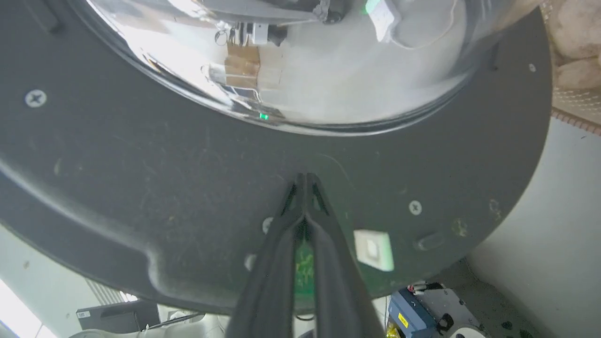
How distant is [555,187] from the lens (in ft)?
1.275

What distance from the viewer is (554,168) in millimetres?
388

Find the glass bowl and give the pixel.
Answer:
(304, 60)
